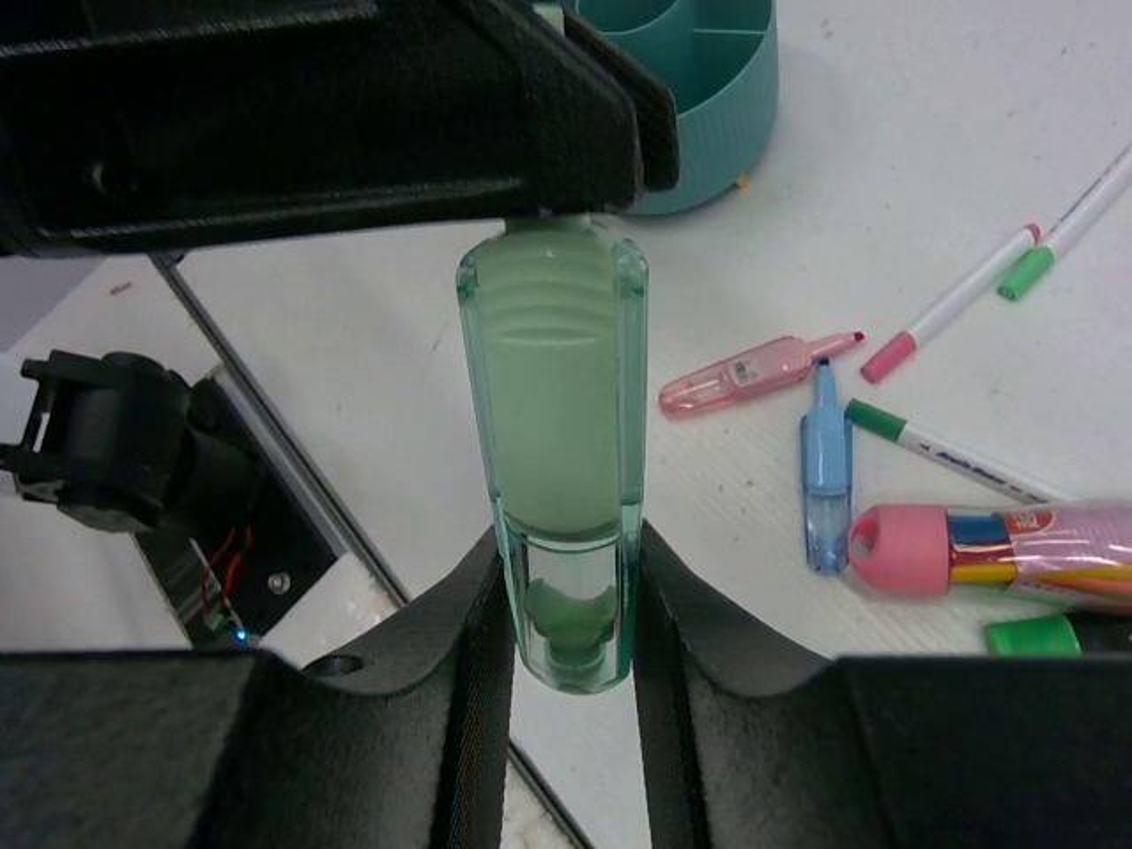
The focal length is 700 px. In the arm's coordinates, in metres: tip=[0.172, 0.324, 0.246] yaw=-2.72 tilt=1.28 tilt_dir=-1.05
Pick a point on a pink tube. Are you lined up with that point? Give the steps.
Pink tube: at (922, 547)
Going straight down, the gripper lands at: (573, 518)
Gap right in the image ≈ 0.096 m
Gap up in the image ≈ 0.030 m (measured parallel to the ground, though from here the point appears below the landing spot)
Image right, in the arm's axes = (cos(yaw), sin(yaw)) = (cos(-2.72), sin(-2.72)) = (-0.912, -0.409)
Image up, in the arm's axes = (-sin(yaw), cos(yaw)) = (0.409, -0.912)
Move = gap right × image right + gap up × image up = 0.096 × (-0.912, -0.409) + 0.030 × (0.409, -0.912) = (-0.075, -0.067) m
Goal = tip + move = (0.172, 0.324) + (-0.075, -0.067) = (0.097, 0.257) m
Distance to move = √((-0.075)² + (-0.067)²) = 0.101 m
Lined up (within 0.02 m)? 0.101 ≥ 0.02, so no
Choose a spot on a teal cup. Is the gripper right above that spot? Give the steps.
Teal cup: at (706, 105)
Going straight down, the gripper lands at: (573, 518)
Gap right in the image ≈ 0.023 m
Gap up in the image ≈ 0.255 m
Image right, in the arm's axes = (cos(yaw), sin(yaw)) = (cos(-2.72), sin(-2.72)) = (-0.912, -0.409)
Image up, in the arm's axes = (-sin(yaw), cos(yaw)) = (0.409, -0.912)
Move = gap right × image right + gap up × image up = 0.023 × (-0.912, -0.409) + 0.255 × (0.409, -0.912) = (0.083, -0.242) m
Goal = tip + move = (0.172, 0.324) + (0.083, -0.242) = (0.255, 0.082) m
Distance to move = √(0.083² + (-0.242)²) = 0.256 m
Lined up (within 0.02 m)? 0.256 ≥ 0.02, so no
